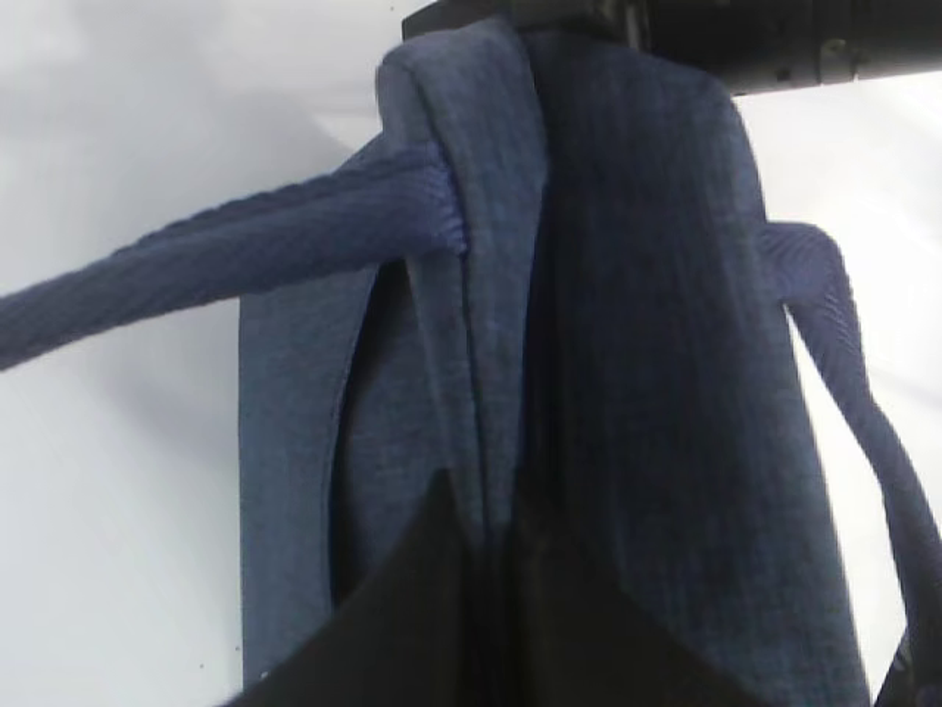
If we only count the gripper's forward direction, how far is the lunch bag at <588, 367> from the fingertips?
About 0.2 in along the axis.
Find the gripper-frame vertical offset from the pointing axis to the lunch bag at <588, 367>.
You'd move 1.0 in up.
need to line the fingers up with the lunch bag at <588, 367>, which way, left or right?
Should be right.
